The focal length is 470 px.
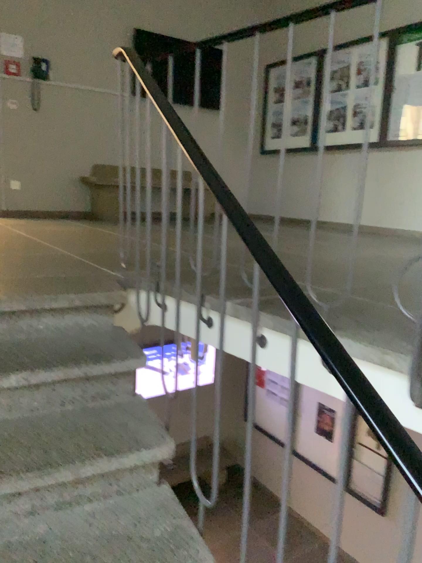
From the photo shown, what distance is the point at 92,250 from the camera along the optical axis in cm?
289

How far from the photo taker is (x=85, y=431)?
1431 mm

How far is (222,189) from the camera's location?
3.50 feet

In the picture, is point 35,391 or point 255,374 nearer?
point 255,374

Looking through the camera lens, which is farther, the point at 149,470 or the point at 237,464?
the point at 149,470

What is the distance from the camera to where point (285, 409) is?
0.89 metres

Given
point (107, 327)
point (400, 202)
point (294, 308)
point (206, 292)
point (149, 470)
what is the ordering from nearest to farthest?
point (294, 308) < point (149, 470) < point (107, 327) < point (206, 292) < point (400, 202)

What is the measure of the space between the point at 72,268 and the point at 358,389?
1.80 m

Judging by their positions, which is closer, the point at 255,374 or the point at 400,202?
the point at 255,374

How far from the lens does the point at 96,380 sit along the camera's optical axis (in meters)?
1.61

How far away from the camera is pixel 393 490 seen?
2.16 ft

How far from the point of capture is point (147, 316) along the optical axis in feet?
6.55

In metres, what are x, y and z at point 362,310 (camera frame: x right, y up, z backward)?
(0.55, -0.12, -1.68)

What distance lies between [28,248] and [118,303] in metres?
1.08

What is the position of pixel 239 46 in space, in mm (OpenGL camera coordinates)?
(101, 787, -1613)

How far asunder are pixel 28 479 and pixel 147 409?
0.44 metres

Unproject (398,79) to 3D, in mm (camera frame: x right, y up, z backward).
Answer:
(1811, 1892, -4527)

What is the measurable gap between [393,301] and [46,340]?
130cm

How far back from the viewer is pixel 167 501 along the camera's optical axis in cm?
136

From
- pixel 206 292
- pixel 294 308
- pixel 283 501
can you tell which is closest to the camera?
pixel 294 308

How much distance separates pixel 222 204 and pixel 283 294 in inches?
12.4

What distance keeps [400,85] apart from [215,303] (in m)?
3.73

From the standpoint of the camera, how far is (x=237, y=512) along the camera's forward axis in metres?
1.15
